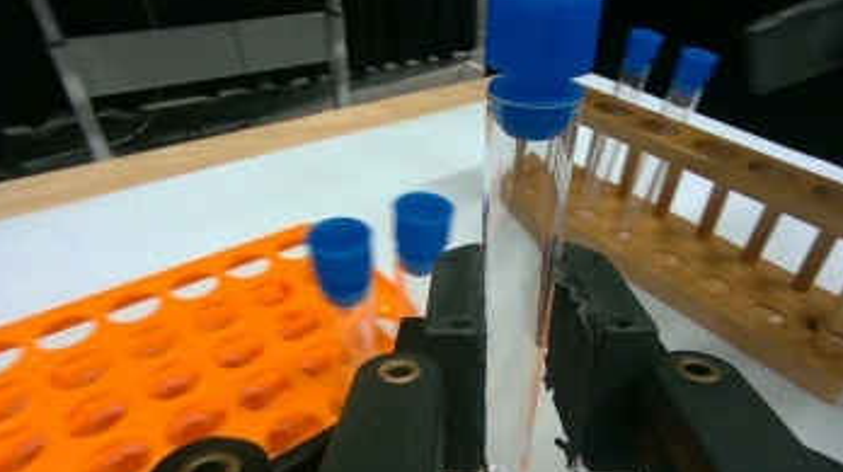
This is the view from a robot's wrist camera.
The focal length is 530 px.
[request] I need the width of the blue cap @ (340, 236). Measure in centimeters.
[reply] 1.3 centimeters, roughly.
